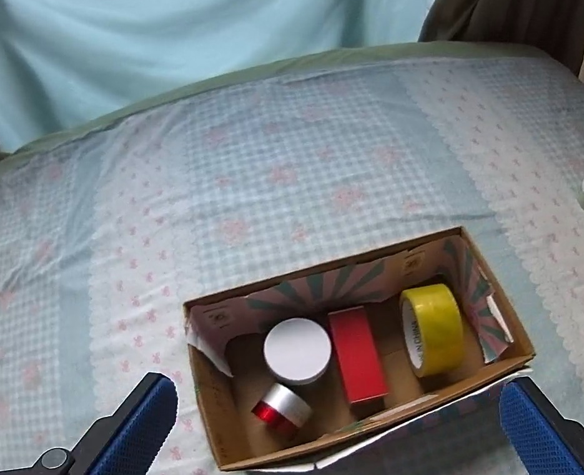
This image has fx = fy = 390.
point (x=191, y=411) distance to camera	40.6 centimetres
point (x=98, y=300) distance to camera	50.4 centimetres
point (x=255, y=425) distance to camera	38.5 centimetres
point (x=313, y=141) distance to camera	62.7 centimetres
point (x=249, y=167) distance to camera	61.0 centimetres
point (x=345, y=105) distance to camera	67.4 centimetres
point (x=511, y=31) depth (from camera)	81.8 centimetres
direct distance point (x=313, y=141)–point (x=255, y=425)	44.4 centimetres
